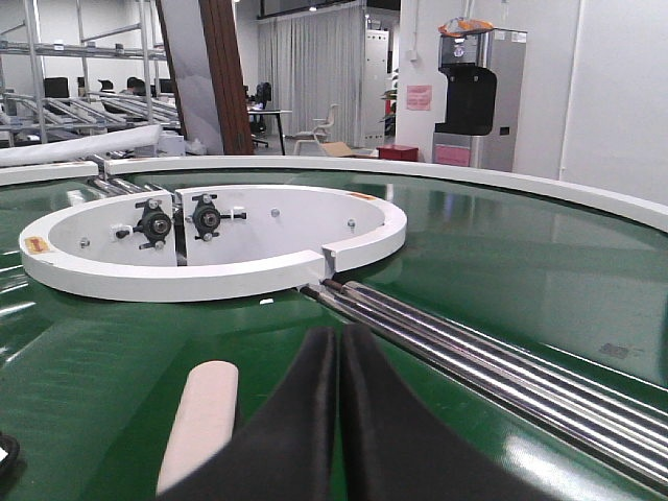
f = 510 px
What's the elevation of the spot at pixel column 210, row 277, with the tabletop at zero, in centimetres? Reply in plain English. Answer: It's 3.5 cm up.
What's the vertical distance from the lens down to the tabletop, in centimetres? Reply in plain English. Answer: The camera is at 26.3 cm.
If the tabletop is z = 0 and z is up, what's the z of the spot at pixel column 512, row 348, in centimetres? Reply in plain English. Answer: It's 0.0 cm up.
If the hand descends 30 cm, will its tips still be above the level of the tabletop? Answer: no
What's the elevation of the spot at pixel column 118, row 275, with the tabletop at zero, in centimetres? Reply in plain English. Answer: Its height is 3.7 cm.
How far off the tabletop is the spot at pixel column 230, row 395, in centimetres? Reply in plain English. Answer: Its height is 5.6 cm.
